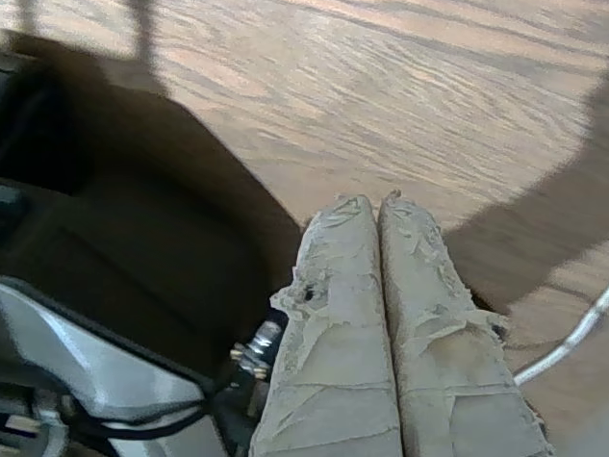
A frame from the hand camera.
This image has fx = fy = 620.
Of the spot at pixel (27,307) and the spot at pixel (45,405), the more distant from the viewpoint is the spot at pixel (45,405).
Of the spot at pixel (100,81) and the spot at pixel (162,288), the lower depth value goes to the spot at pixel (162,288).
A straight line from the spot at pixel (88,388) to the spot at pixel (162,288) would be 8.4 cm long.
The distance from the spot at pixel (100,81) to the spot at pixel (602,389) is 66.8 cm.
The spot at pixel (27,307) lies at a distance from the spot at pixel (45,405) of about 23.0 cm.
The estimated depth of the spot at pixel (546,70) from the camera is 47.7 cm.
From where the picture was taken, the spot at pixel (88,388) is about 43.0 cm away.
